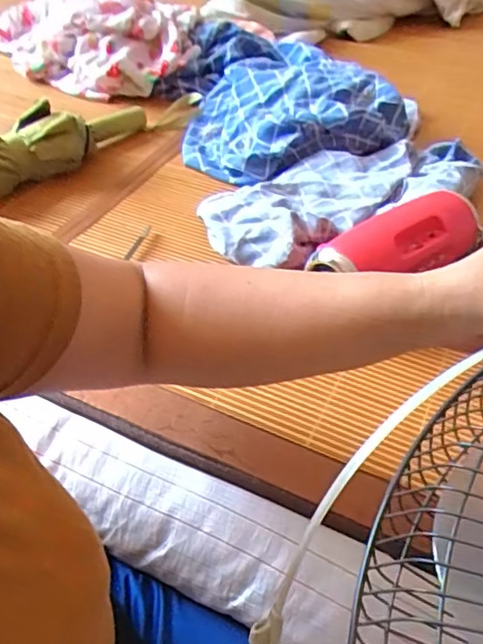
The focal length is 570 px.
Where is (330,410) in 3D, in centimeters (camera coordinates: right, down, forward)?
(7.3, 7.3, 46.9)

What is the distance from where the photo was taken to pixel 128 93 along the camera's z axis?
0.951 metres

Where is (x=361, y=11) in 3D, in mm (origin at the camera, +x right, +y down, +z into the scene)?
(237, -615, 1193)

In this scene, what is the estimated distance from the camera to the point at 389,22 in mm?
1190

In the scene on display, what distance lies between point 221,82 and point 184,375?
681mm

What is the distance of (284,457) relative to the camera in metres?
0.464

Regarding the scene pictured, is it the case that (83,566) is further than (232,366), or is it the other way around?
(232,366)

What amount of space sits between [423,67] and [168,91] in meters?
0.462

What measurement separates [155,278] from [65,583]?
0.204m

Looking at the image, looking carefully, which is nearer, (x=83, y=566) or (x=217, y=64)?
(x=83, y=566)

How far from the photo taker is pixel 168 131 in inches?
34.16

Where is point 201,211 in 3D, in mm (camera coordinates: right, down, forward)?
(-48, -131, 693)

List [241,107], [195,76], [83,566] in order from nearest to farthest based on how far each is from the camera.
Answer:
[83,566] → [241,107] → [195,76]

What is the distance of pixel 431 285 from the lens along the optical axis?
0.338 m

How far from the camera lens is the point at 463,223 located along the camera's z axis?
23.21 inches

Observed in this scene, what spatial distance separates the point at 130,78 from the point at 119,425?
65.9cm

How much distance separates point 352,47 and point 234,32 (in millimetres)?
261

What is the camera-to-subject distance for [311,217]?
0.659 m

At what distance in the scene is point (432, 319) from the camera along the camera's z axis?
1.107ft

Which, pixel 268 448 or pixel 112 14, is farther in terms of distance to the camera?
pixel 112 14

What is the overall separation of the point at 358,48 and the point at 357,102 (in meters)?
0.415

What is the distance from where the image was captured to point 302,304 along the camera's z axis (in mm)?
365

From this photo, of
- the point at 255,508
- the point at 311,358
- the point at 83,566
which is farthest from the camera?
the point at 255,508
